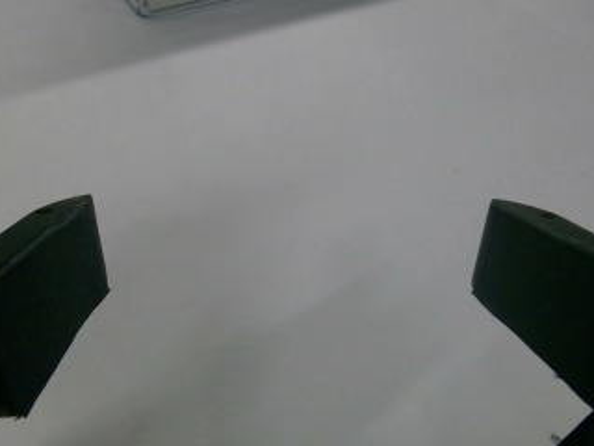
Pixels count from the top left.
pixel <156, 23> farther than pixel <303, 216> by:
3 inches
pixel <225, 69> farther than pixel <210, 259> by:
3 inches
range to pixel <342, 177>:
8 inches
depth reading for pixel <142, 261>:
6 inches
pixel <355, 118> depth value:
9 inches
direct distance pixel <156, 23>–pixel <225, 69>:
3 inches
